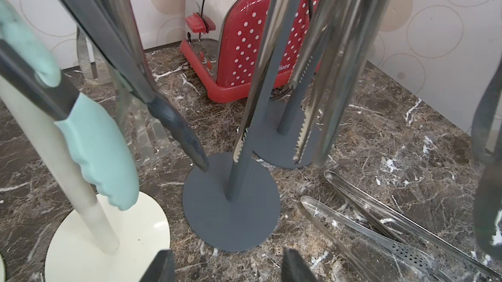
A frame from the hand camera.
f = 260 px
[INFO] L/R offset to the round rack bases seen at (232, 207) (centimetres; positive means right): +0.8
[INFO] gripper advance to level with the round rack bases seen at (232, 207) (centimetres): 20.4
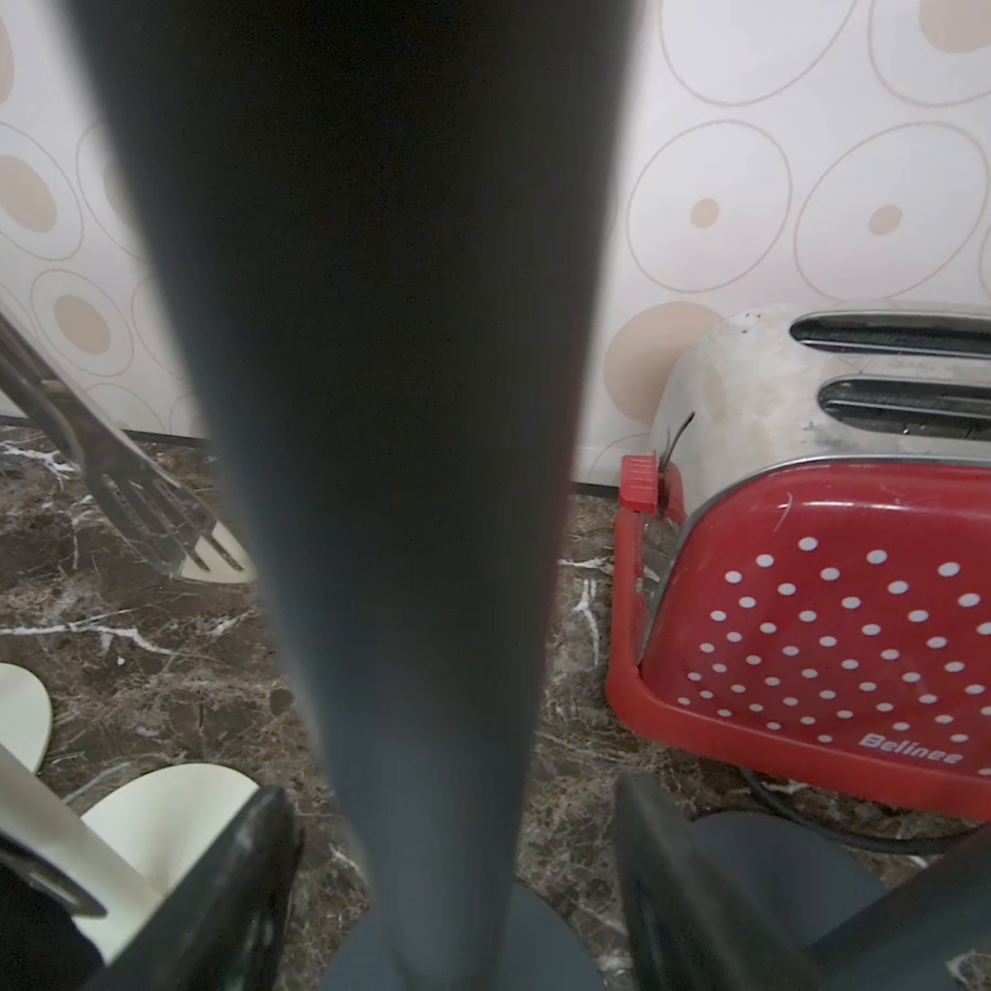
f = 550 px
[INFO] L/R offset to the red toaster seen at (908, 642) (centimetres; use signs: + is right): +18.7
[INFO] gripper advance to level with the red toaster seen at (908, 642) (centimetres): 11.9
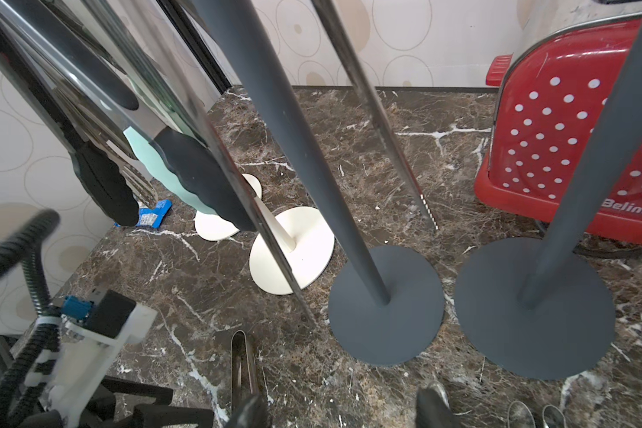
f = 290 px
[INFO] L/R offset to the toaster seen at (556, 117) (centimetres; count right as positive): +17.5
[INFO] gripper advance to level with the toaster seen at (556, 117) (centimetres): 19.3
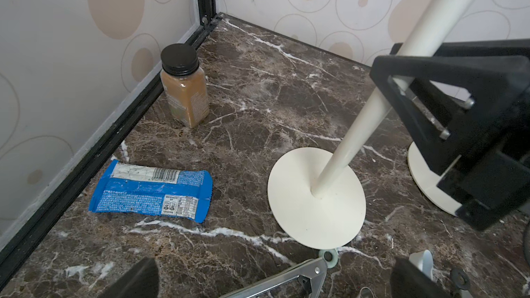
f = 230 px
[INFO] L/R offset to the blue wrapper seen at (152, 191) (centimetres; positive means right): -14.6
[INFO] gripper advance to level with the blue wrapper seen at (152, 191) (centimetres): 16.4
